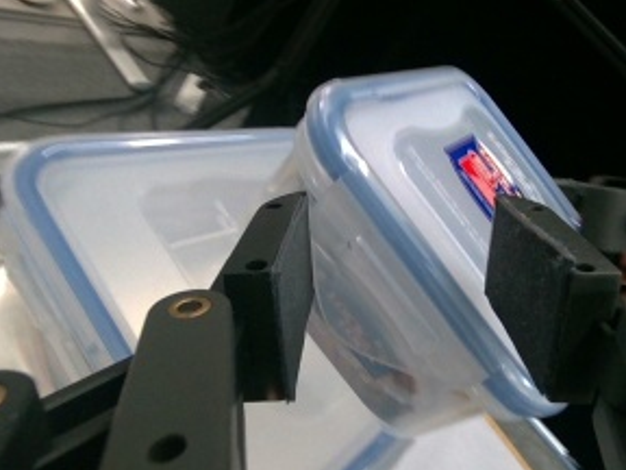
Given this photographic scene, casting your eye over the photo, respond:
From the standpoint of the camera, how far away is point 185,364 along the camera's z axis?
0.064m

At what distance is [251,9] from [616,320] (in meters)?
1.293

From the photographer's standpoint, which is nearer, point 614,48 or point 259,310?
point 259,310

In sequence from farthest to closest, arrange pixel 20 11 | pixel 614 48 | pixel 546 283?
1. pixel 20 11
2. pixel 614 48
3. pixel 546 283

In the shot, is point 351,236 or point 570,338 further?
point 351,236

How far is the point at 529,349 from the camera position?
0.086 m

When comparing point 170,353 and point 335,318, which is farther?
point 335,318

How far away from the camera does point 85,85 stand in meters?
1.545

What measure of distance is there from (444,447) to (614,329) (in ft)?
1.572

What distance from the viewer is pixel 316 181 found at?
0.131 metres

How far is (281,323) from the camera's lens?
83 millimetres

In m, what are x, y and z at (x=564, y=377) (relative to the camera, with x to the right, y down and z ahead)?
(0.044, 0.025, 0.077)

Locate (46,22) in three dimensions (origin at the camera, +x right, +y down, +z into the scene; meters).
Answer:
(-0.858, -0.689, 1.642)

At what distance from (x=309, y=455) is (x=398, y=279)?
1.098 ft

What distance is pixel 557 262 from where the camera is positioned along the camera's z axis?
0.251ft

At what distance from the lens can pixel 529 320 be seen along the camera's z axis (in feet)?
0.282

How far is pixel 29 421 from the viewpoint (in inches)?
2.30

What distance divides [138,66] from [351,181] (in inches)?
67.78

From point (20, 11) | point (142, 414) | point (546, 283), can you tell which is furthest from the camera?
point (20, 11)

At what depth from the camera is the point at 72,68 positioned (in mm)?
1563

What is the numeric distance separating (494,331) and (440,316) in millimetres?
16

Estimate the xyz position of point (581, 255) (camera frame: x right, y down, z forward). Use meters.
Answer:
(0.046, 0.004, 0.076)

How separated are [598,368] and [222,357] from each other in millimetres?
61
